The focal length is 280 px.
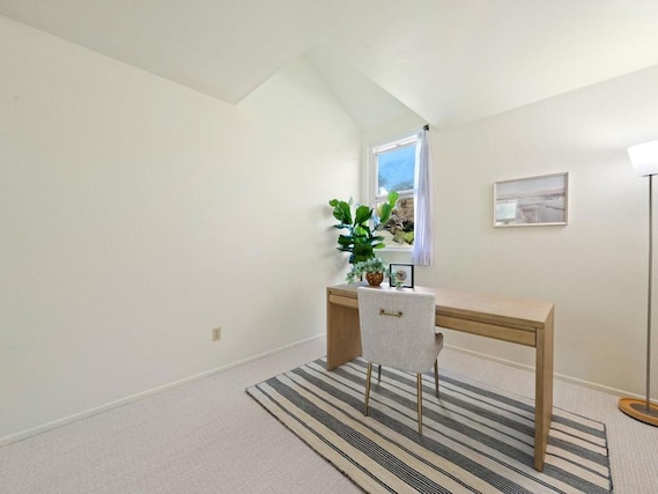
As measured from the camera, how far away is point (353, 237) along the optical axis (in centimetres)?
312

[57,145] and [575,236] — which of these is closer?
[57,145]

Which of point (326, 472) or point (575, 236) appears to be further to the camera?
point (575, 236)

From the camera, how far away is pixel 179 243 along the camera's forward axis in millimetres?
2156

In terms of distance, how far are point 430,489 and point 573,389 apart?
1.63 meters

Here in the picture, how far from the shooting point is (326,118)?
10.6ft

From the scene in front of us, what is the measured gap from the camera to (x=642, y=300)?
6.28ft

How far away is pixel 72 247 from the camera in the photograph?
171 centimetres

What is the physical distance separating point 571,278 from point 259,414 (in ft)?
8.21

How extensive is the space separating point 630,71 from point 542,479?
8.49ft

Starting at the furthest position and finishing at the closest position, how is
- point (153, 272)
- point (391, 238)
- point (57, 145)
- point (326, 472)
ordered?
point (391, 238) > point (153, 272) > point (57, 145) > point (326, 472)

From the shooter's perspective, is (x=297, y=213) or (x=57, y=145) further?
(x=297, y=213)

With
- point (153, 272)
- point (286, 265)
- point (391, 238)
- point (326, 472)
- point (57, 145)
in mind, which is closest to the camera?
point (326, 472)

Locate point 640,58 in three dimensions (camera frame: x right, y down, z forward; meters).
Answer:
(2.01, -1.22, 1.80)

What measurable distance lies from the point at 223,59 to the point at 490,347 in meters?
3.21

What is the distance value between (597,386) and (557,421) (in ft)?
2.22

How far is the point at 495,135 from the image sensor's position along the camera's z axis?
2521mm

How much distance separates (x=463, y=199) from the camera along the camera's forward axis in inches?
108

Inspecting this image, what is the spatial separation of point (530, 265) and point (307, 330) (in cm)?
221

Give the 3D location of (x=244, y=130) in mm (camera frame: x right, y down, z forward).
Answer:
(-761, -1053, 2518)

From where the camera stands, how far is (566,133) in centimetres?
216

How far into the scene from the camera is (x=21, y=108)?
155 centimetres

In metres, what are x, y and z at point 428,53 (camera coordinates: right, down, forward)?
(0.69, -1.35, 1.95)
